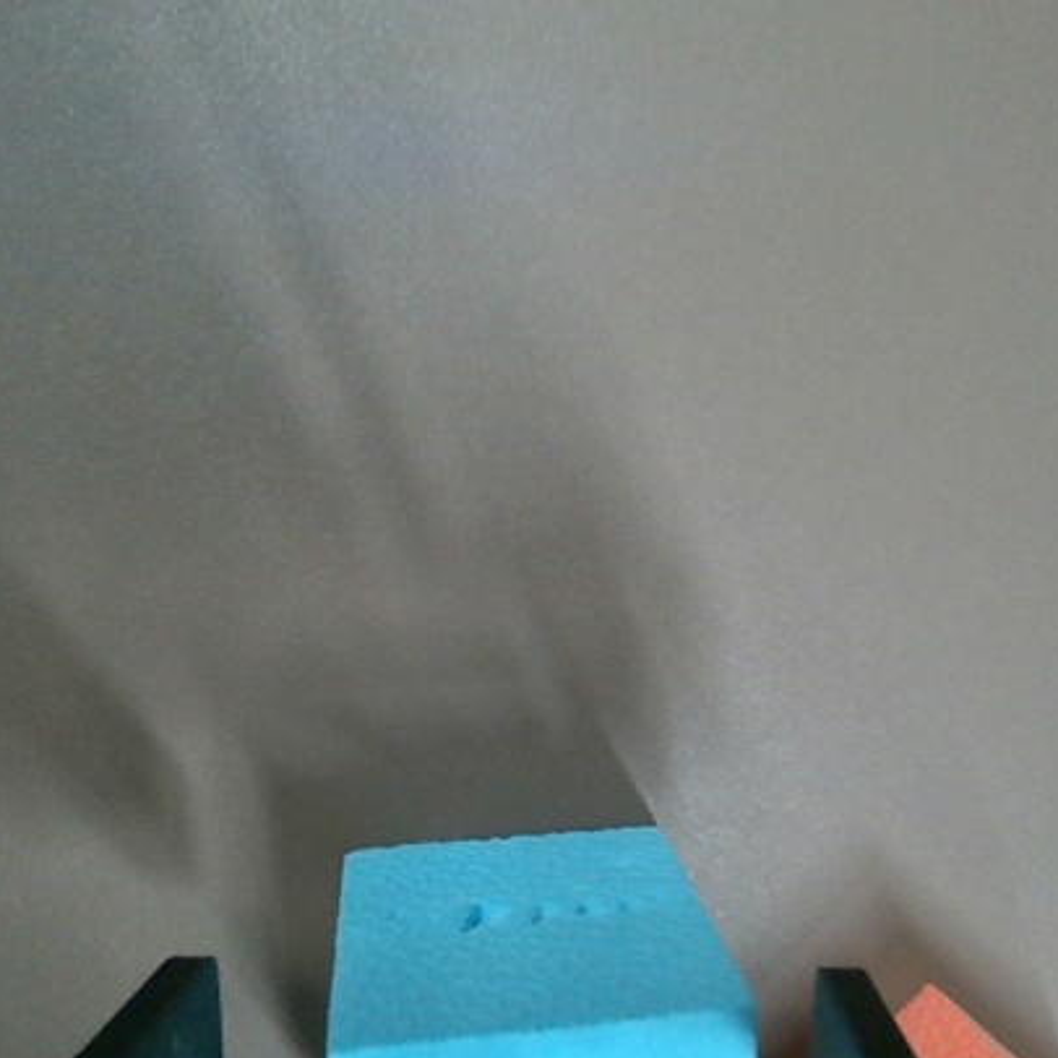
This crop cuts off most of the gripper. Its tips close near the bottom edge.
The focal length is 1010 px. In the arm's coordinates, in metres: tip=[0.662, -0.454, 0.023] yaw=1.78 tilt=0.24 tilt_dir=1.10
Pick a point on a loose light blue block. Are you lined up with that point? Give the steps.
Loose light blue block: pixel (535, 1033)
Going straight down, the gripper lands at: (518, 1018)
Error right in the picture ~ -0.001 m
Error up in the picture ~ 0.016 m
Picture right, in the arm's axes = (cos(yaw), sin(yaw)) = (cos(1.78), sin(1.78)) = (-0.208, 0.978)
Picture up, in the arm's axes = (-sin(yaw), cos(yaw)) = (-0.978, -0.208)
Move = error right * picture right + error up * picture up = -0.001 * (-0.208, 0.978) + 0.016 * (-0.978, -0.208) = (-0.015, -0.004) m
Target = tip + move = (0.662, -0.454) + (-0.015, -0.004) = (0.647, -0.458) m
Distance to move = sqrt((-0.015)**2 + (-0.004)**2) = 0.016 m
Lined up (within 0.02 m)? 0.016 < 0.02, so yes
